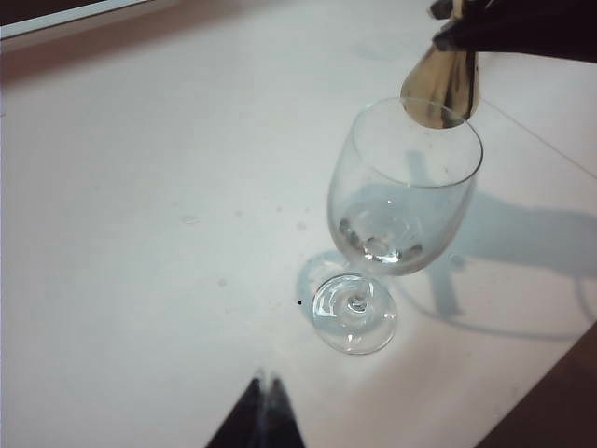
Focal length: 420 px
how far away is the jigger from the camera in this shot -> Maybe 9.9 in.
Sideways distance, fingertips to the jigger? -> 3.4 in to the right, more or less.
In the wrist camera, up or down from the end effector centerline, how far is the jigger? -> The jigger is 1.1 in up.
